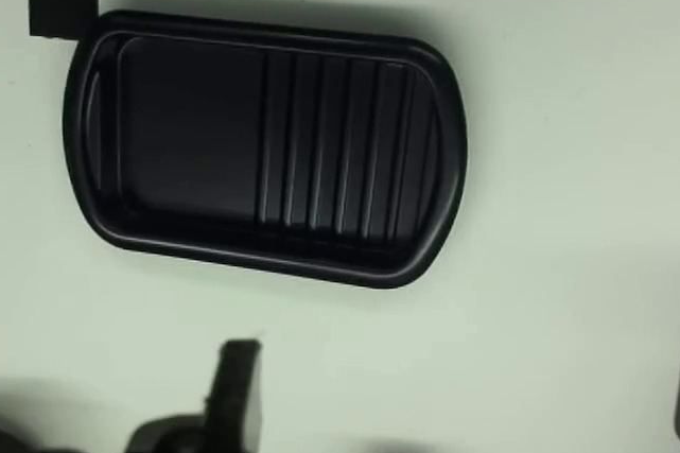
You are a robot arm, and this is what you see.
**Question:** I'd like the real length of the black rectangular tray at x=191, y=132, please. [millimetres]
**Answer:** Around 258 millimetres.

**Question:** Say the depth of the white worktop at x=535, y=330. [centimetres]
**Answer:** Around 50.2 centimetres.

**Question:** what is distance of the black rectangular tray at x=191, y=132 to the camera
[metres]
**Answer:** Around 0.506 metres.

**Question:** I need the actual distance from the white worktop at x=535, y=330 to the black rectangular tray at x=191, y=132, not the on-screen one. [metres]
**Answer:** Around 0.257 metres.

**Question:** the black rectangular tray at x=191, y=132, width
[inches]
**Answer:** Around 6.0 inches.

